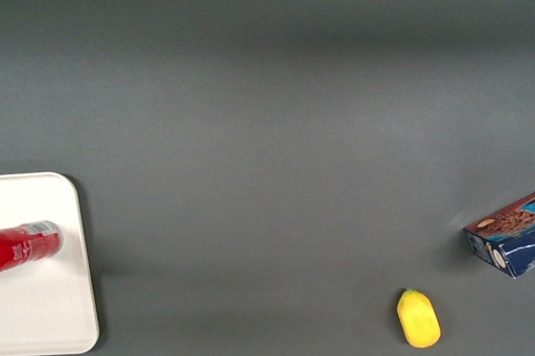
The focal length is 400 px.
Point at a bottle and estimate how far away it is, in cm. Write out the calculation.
Pixel: (5, 248)
Edges: (12, 227), (20, 264)
Size in the image = sqrt((20 - 12)^2 + (264 - 227)^2) = 38 px
Physical size ≈ 4.8 cm
Distance from the camera = focal length * physical size / size in the image = 400 * 4.8 / 38 = 50.5 cm
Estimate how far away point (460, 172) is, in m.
0.55
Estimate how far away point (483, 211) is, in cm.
55.6
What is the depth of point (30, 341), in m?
0.59
